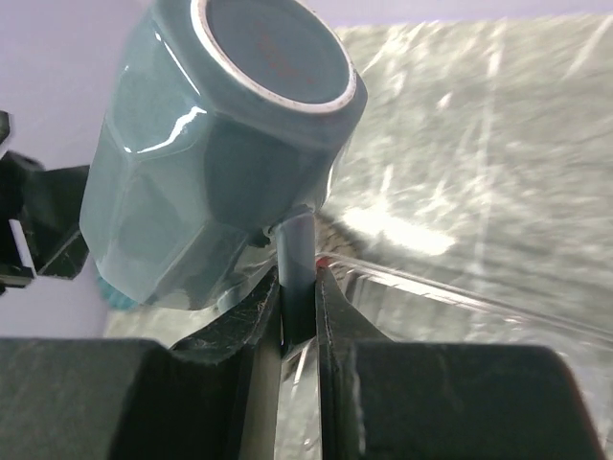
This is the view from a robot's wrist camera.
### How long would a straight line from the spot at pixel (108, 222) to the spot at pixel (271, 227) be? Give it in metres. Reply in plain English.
A string stretched from the spot at pixel (108, 222) to the spot at pixel (271, 227) would measure 0.051 metres.

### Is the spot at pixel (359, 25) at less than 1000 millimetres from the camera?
yes

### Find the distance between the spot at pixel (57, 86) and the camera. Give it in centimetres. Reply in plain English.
Looking through the camera, the spot at pixel (57, 86) is about 59.3 centimetres away.

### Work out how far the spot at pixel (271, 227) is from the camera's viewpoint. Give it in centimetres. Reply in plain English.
The spot at pixel (271, 227) has a depth from the camera of 10.9 centimetres.

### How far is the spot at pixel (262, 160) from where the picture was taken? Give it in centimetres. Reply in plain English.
The distance from the camera to the spot at pixel (262, 160) is 9.4 centimetres.

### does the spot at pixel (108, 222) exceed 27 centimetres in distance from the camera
no

